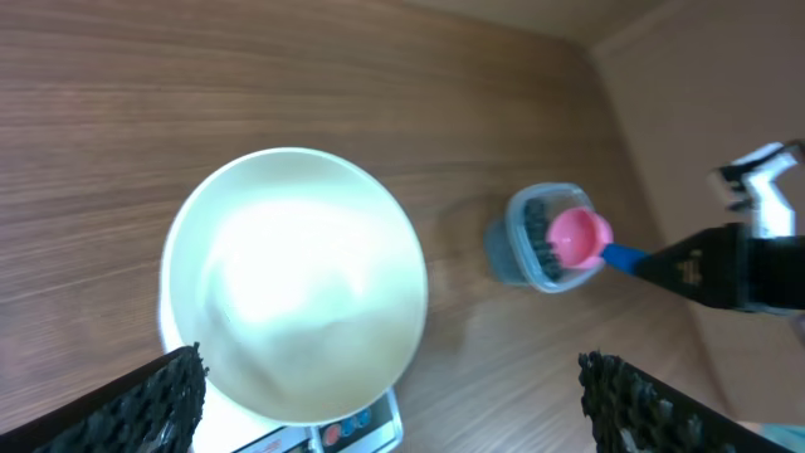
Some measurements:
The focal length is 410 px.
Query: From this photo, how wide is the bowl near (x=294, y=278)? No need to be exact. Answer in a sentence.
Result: I'd put it at 17 cm.
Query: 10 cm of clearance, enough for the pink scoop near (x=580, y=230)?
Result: Yes
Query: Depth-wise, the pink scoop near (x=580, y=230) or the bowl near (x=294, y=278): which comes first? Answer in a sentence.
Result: The bowl is closest.
